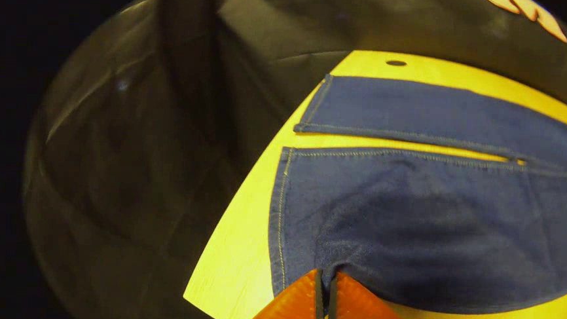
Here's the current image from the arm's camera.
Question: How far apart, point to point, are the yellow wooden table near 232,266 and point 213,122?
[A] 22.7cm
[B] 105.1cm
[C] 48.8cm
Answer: [C]

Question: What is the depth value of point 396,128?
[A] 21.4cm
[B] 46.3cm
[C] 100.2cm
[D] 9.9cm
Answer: [A]

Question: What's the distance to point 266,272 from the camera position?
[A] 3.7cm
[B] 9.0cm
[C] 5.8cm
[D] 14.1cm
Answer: [D]

